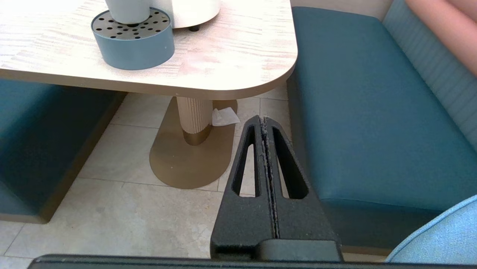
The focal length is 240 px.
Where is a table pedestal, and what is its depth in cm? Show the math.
Location: (188, 165)
Opposite edges: (156, 138), (232, 147)
Size in the image = √((232 − 156)² + (147 − 138)²) = 77 px
Actual size ≈ 37.6 cm
Depth = focal length × actual size / size in the image = 240 × 37.6 / 77 = 117.2 cm
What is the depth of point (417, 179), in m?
0.62
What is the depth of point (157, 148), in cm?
114.6
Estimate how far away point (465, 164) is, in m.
0.66
